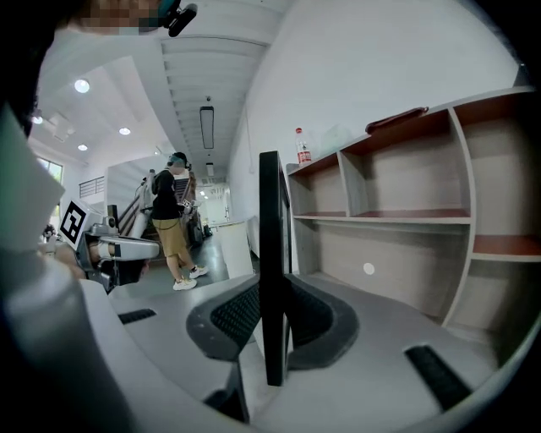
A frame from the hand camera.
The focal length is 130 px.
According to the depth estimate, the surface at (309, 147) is 63 centimetres from the camera.
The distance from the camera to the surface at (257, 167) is 148 centimetres.
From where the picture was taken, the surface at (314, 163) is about 46 centimetres away.
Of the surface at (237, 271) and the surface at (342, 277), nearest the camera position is the surface at (342, 277).
